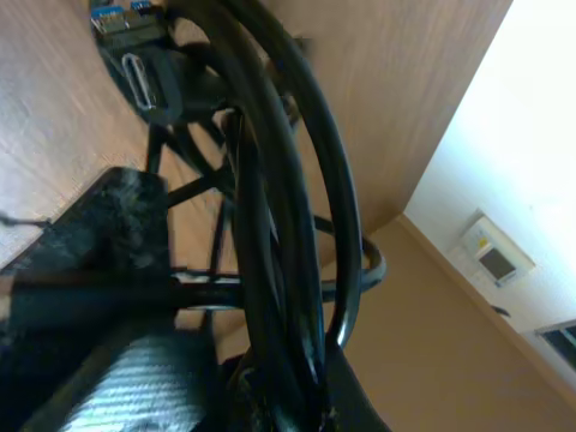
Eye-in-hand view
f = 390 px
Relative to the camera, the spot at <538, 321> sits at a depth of 739 millimetres.
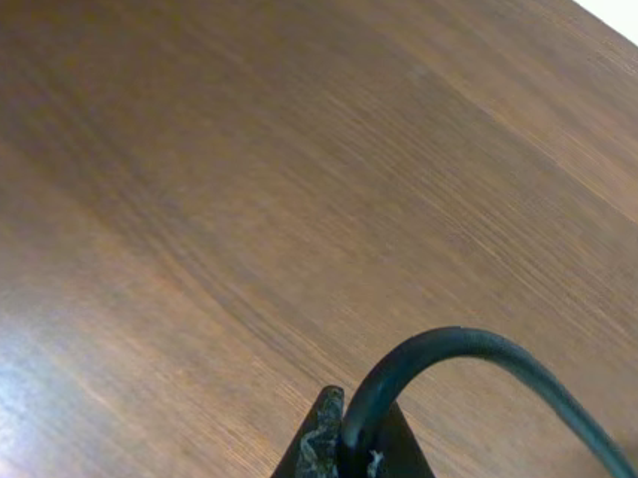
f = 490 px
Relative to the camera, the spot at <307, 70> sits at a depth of 426 millimetres.
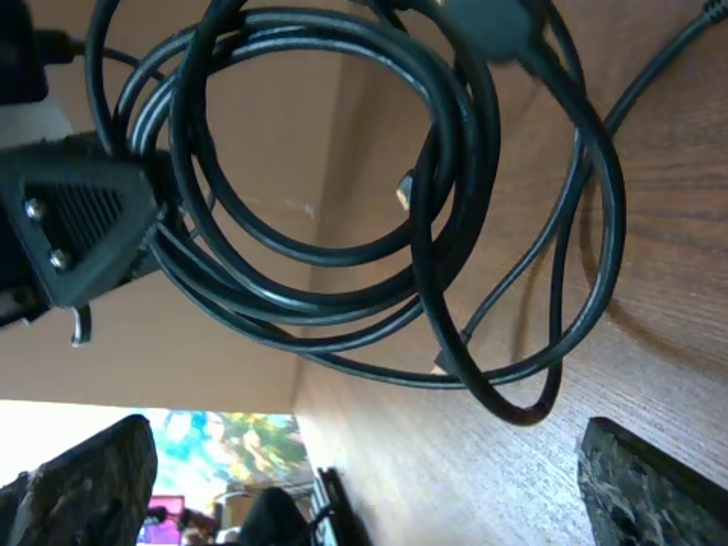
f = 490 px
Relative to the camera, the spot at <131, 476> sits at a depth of 86 millimetres.
